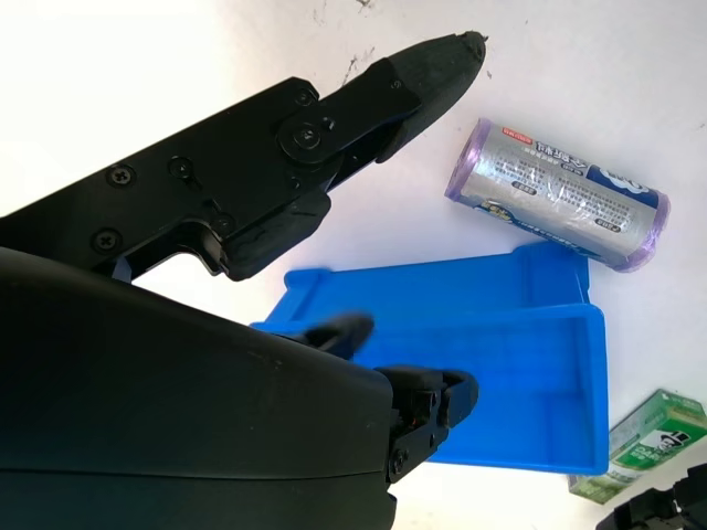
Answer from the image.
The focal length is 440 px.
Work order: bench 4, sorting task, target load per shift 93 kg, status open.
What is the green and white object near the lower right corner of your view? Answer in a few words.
A small box

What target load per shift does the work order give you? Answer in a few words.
93 kg

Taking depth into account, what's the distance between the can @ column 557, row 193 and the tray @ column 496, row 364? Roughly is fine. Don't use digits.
nineteen centimetres

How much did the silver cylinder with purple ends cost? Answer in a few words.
Can't tell from the photo

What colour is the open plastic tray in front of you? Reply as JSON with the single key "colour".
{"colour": "blue"}

